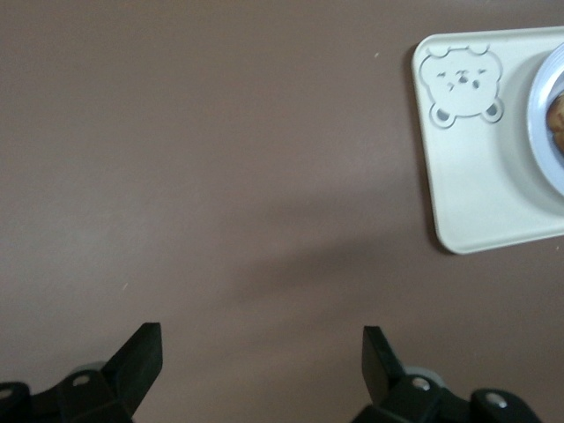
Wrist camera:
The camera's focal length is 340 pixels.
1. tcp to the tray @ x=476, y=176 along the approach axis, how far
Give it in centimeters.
27.4 centimeters
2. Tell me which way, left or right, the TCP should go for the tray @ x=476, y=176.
right
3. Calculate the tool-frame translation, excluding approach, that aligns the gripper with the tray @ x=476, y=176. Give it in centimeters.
25.2 centimeters right; 8.7 centimeters up
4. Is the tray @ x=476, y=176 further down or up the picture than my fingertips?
up
